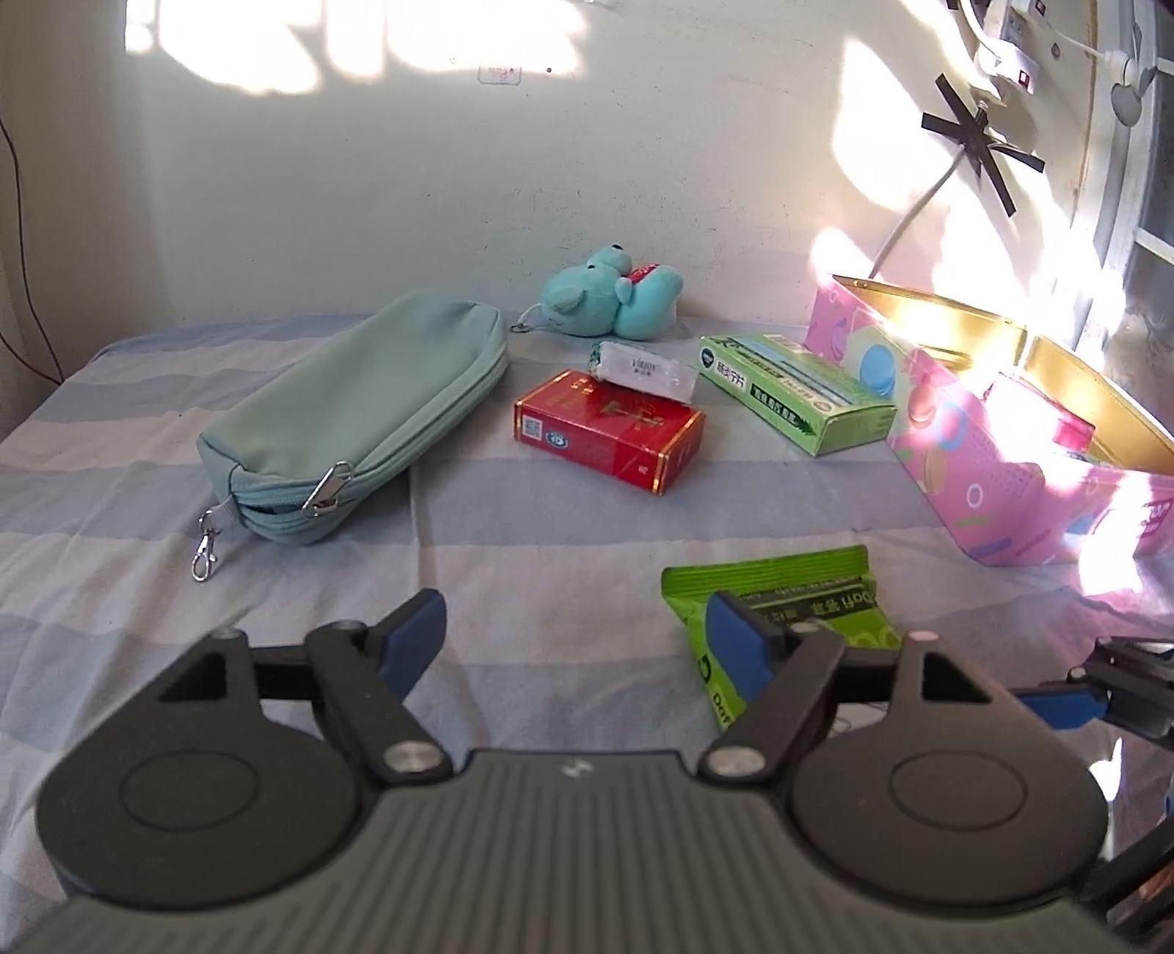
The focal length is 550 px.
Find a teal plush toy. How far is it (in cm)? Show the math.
Position in the image: (593, 299)
Endpoints: (544, 286), (677, 296)
Span in the image = √((677 - 544)² + (296 - 286)²) = 133 px
Actual span ≈ 10.0 cm
Depth = focal length × actual span / span in the image = 550 × 10.0 / 133 = 41.4 cm
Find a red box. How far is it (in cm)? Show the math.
Position in the image: (629, 435)
Endpoints: (527, 394), (691, 457)
Span in the image = √((691 - 527)² + (457 - 394)²) = 176 px
Actual span ≈ 9.4 cm
Depth = focal length × actual span / span in the image = 550 × 9.4 / 176 = 29.4 cm
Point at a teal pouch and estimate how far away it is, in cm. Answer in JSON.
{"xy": [340, 422], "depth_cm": 26.6}
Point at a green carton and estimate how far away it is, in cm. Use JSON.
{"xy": [789, 385], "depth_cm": 31.8}
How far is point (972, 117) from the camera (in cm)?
37.8
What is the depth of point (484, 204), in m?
0.425
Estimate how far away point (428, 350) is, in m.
0.334
